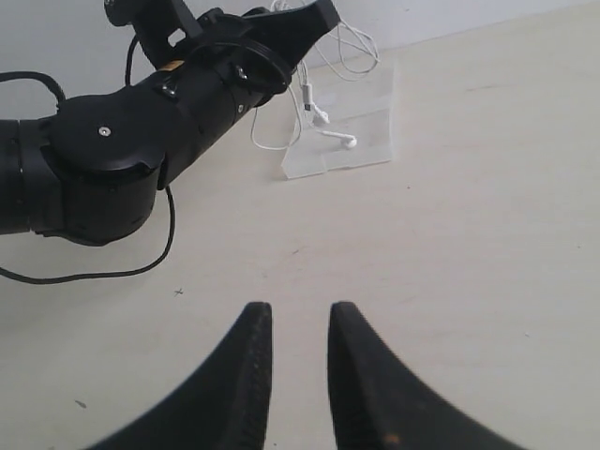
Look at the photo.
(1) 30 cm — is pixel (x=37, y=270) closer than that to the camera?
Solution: no
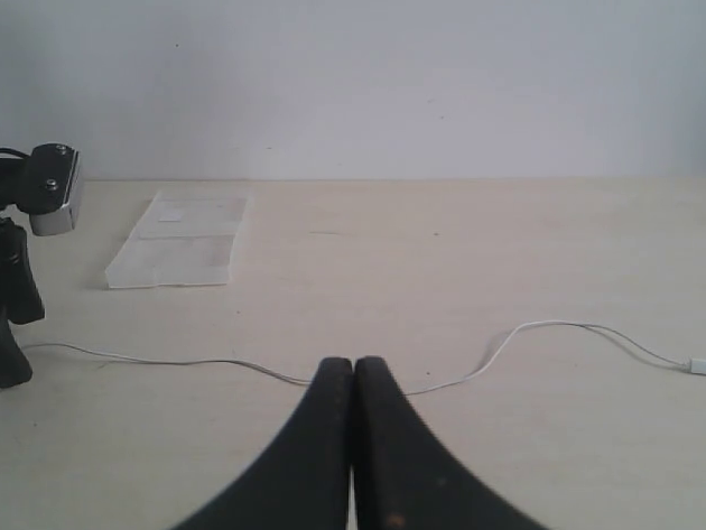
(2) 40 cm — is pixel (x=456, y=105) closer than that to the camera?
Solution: no
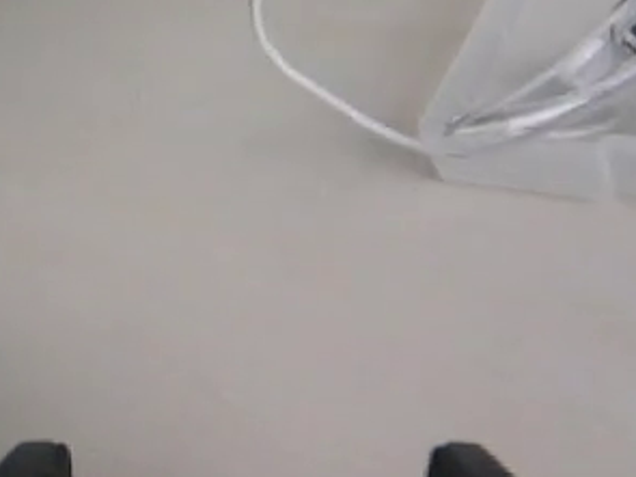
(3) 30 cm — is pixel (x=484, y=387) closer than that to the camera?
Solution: yes
